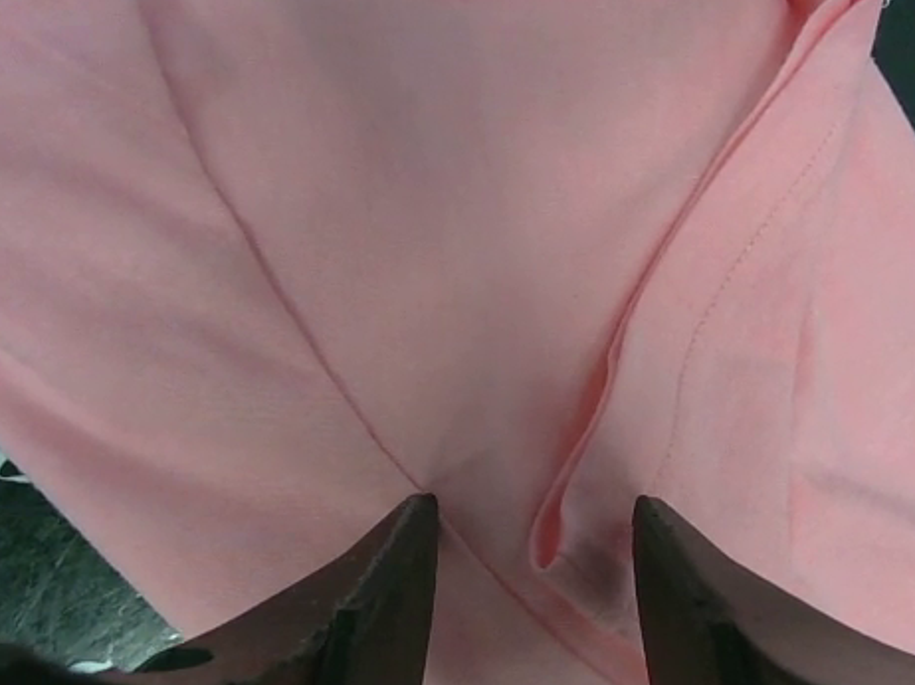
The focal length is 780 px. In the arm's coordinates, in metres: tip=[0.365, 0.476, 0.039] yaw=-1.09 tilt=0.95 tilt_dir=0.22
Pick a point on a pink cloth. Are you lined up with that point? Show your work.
Pink cloth: pixel (302, 228)
Where the gripper would land, going straight down: (519, 512)
Gap right in the picture ≈ -0.043 m
Gap up in the picture ≈ 0.054 m
Picture right, in the arm's axes = (cos(yaw), sin(yaw)) = (cos(-1.09), sin(-1.09)) = (0.462, -0.887)
Picture up, in the arm's axes = (-sin(yaw), cos(yaw)) = (0.887, 0.462)
Move = gap right · picture right + gap up · picture up = -0.043 · (0.462, -0.887) + 0.054 · (0.887, 0.462) = (0.028, 0.063) m
New position = tip + move = (0.365, 0.476) + (0.028, 0.063) = (0.393, 0.539) m
Distance to move = √(0.028² + 0.063²) = 0.069 m
Lined up (within 0.02 m)? 0.069 ≥ 0.02, so no
